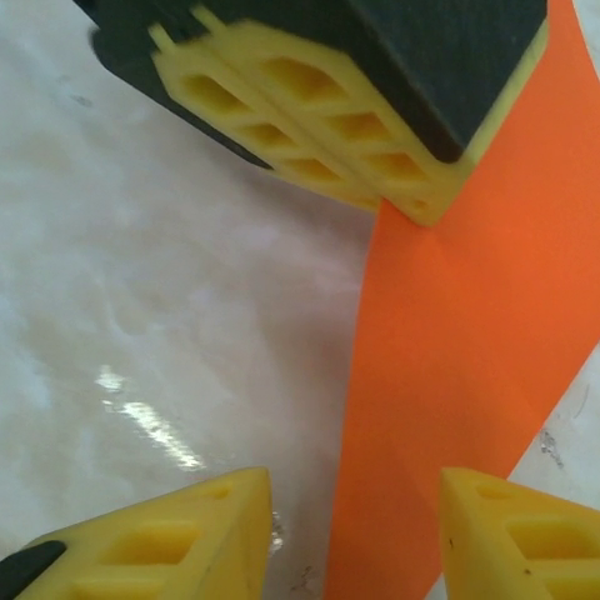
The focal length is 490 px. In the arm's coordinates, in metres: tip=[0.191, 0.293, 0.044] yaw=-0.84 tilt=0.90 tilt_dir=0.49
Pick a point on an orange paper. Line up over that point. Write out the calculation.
Orange paper: at (531, 253)
Going straight down, the gripper lands at: (312, 499)
Offset right in the picture ≈ 0.065 m
Offset up in the picture ≈ 0.072 m
Picture right, in the arm's axes = (cos(yaw), sin(yaw)) = (cos(-0.84), sin(-0.84)) = (0.667, -0.745)
Picture up, in the arm's axes = (-sin(yaw), cos(yaw)) = (0.745, 0.667)
Move = offset right × picture right + offset up × picture up = 0.065 × (0.667, -0.745) + 0.072 × (0.745, 0.667) = (0.097, 0.000) m
Goal = tip + move = (0.191, 0.293) + (0.097, 0.000) = (0.288, 0.293) m
Length of the move = √(0.097² + 0.000²) = 0.097 m
Already lined up (within 0.02 m)? 0.097 ≥ 0.02, so no
